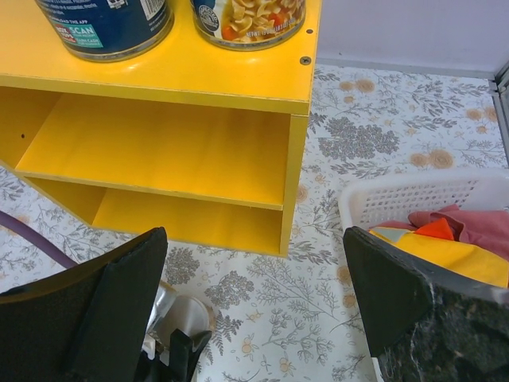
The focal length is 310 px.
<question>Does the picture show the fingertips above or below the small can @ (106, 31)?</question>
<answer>Below</answer>
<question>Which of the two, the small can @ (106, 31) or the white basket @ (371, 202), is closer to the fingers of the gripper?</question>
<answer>The small can</answer>
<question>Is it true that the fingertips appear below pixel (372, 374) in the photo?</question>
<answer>No</answer>
